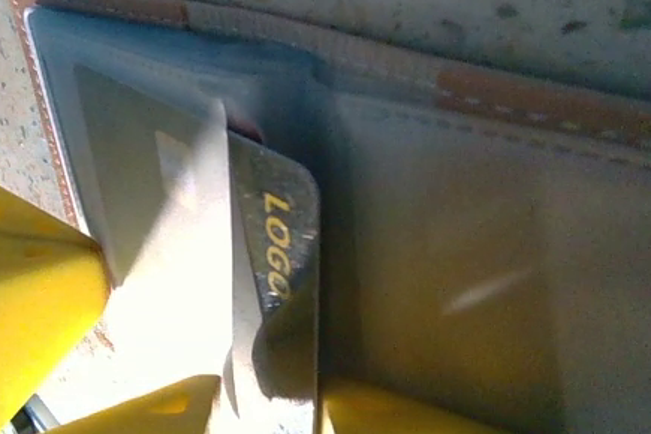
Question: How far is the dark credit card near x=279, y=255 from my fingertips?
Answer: It measures 3.0 centimetres.

